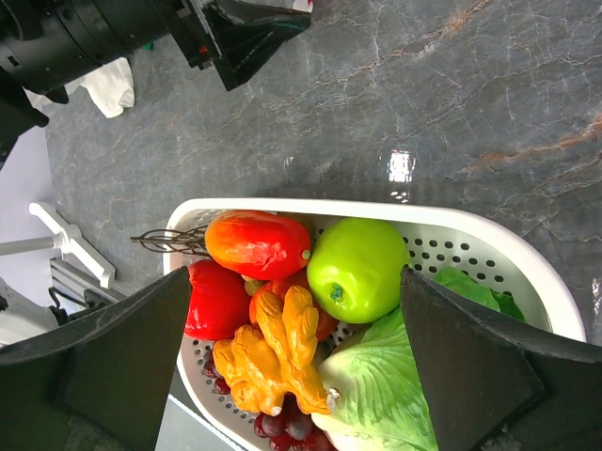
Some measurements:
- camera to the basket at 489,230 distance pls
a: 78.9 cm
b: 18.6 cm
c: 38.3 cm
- b: 18.6 cm
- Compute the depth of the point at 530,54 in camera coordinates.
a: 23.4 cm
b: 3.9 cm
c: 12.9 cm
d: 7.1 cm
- a: 23.4 cm
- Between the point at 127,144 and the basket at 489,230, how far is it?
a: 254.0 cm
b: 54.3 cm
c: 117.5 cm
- b: 54.3 cm
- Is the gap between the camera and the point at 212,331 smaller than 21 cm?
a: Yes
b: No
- b: No
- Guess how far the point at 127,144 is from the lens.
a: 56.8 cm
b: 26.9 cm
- a: 56.8 cm
